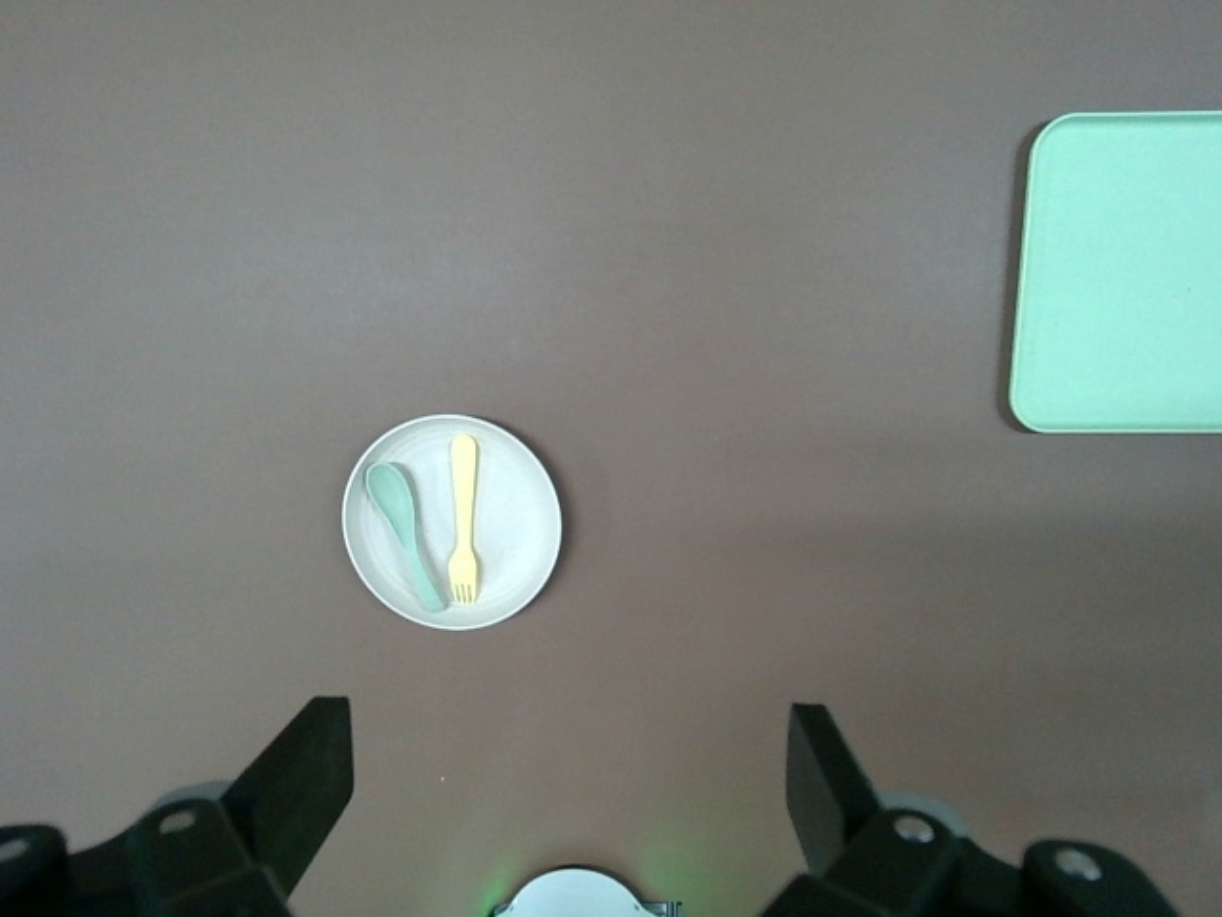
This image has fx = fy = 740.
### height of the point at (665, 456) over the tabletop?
Approximately 0.0 centimeters.

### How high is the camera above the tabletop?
Approximately 66.1 centimeters.

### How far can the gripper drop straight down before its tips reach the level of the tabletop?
Approximately 50.9 centimeters.

